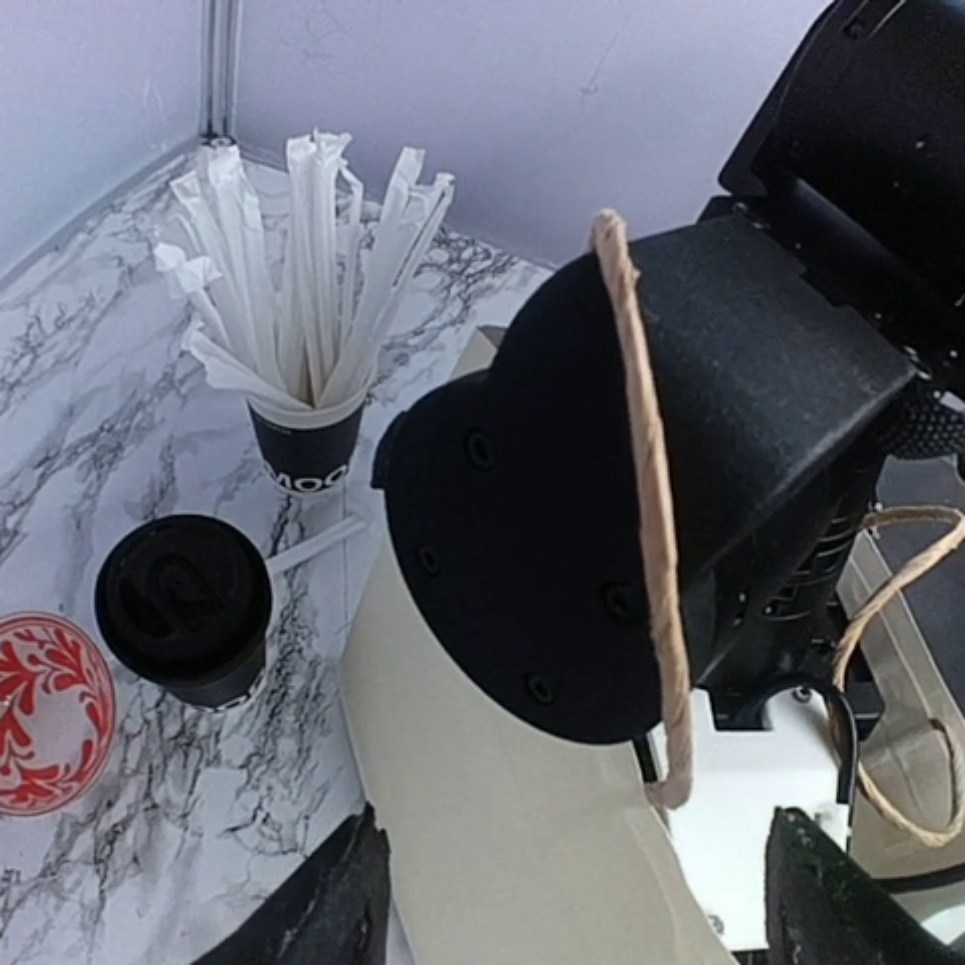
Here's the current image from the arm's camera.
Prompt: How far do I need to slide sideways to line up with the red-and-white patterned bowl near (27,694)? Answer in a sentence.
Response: The arm's lateral step to align the jaws with the red-and-white patterned bowl near (27,694) is 325 millimeters left.

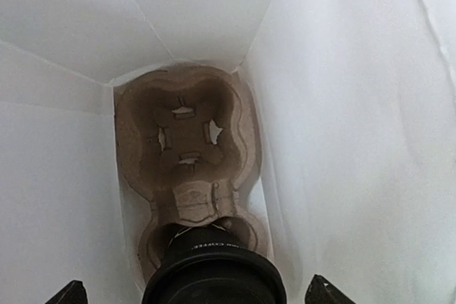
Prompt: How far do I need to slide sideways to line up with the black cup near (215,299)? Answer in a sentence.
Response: The arm's lateral step to align the jaws with the black cup near (215,299) is 10 millimeters right.

